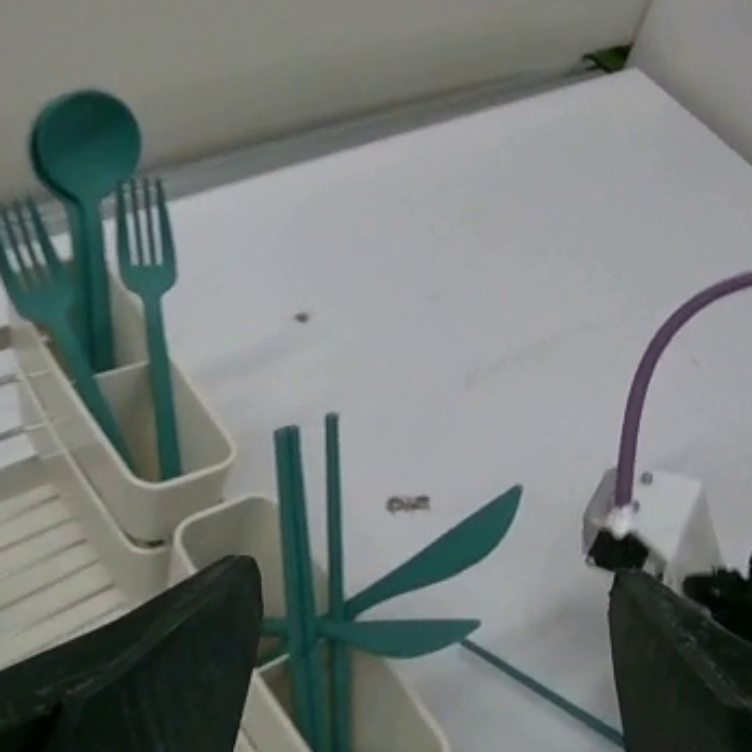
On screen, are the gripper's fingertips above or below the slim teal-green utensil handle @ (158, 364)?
below

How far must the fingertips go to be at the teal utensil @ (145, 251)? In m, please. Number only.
0.258

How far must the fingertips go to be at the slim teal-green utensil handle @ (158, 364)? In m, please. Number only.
0.248

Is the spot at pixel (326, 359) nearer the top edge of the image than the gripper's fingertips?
yes

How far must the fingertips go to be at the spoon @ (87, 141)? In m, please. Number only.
0.294

